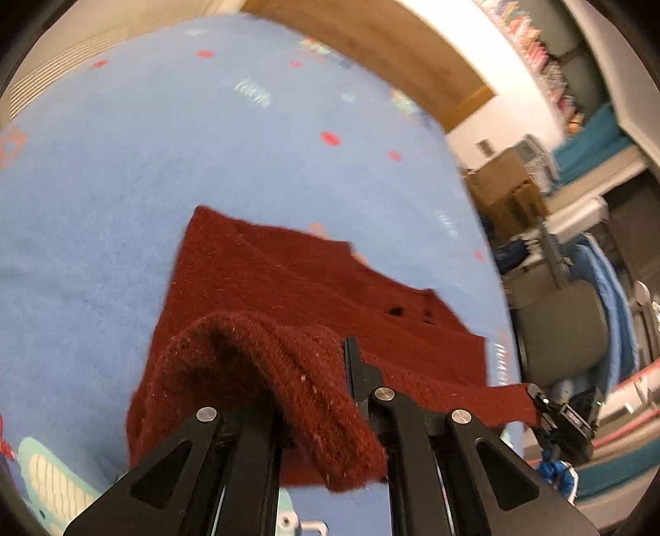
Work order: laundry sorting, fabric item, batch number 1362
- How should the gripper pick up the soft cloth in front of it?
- Pinch a raised fold and lift gently
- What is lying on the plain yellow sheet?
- The sheet is actually blue with printed designs, and a dark red cloth is lying on it.
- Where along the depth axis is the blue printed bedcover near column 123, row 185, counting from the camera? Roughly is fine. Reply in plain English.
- The image puts the blue printed bedcover near column 123, row 185 at a depth of 23 cm.
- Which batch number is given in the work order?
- Batch number 1362
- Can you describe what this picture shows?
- A black gripper is at a dark red fabric item spread on a blue printed sheet, with a chair, a cardboard box and shelves in the background.
